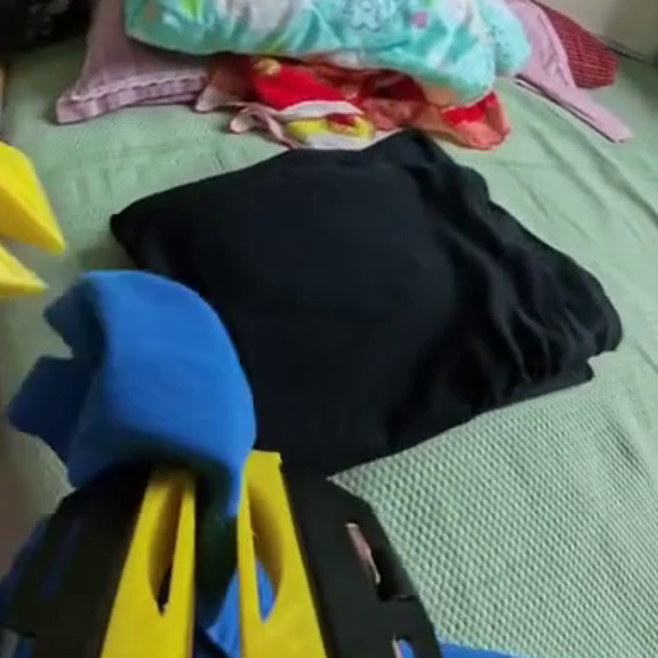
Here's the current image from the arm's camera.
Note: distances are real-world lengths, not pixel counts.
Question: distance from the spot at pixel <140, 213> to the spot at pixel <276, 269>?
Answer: 12.0 cm.

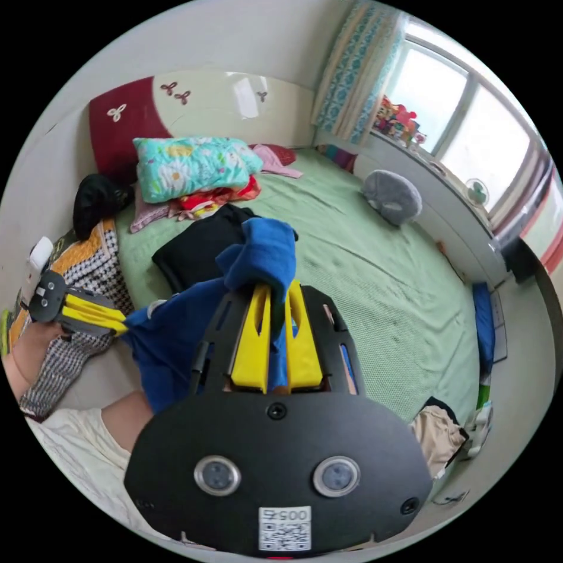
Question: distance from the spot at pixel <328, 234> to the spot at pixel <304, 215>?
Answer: 14.2 cm.

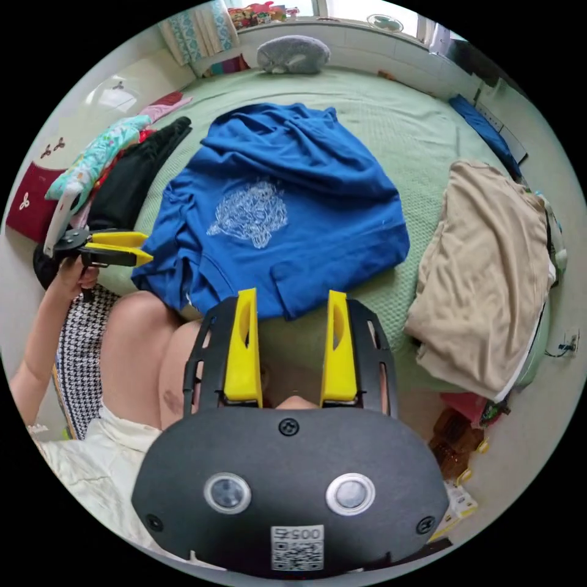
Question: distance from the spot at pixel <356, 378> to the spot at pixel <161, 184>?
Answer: 52.0 cm.

